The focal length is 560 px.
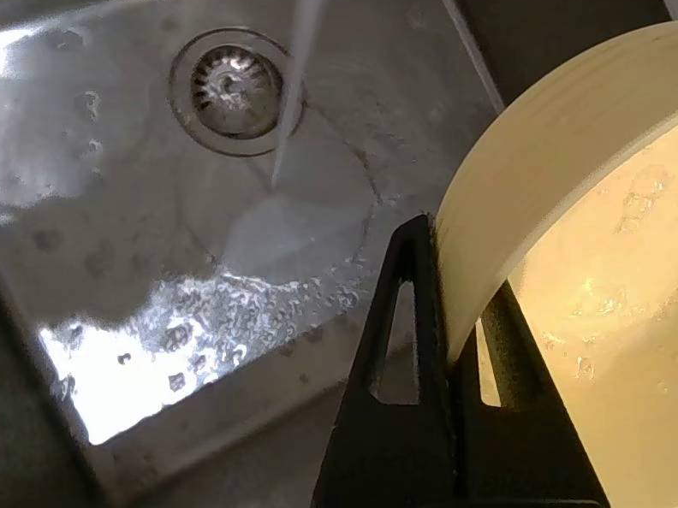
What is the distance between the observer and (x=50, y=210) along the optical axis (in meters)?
0.46

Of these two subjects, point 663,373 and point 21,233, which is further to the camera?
point 21,233

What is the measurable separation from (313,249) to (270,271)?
44mm

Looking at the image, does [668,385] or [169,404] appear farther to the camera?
[169,404]

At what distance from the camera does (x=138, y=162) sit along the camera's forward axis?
483mm

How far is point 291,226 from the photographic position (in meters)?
0.50

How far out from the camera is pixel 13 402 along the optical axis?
38.3 cm

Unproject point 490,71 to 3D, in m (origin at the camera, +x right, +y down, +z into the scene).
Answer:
(0.152, -0.183, 0.549)

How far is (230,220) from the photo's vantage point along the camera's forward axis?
493 millimetres

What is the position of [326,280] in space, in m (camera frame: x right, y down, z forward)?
(-0.010, 0.024, 0.503)

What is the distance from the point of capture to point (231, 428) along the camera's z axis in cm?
46.7

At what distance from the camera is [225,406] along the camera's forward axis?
0.47 metres

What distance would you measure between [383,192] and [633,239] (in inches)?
14.48

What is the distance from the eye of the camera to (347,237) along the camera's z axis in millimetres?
512

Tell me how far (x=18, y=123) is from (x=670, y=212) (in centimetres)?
47.8

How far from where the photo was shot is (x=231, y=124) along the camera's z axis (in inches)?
19.84

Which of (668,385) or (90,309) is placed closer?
(668,385)

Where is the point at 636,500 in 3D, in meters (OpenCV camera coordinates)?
(0.087, 0.072, 0.155)

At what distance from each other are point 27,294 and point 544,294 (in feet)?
1.37

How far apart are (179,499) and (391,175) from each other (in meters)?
0.33

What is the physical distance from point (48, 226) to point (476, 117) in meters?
0.40
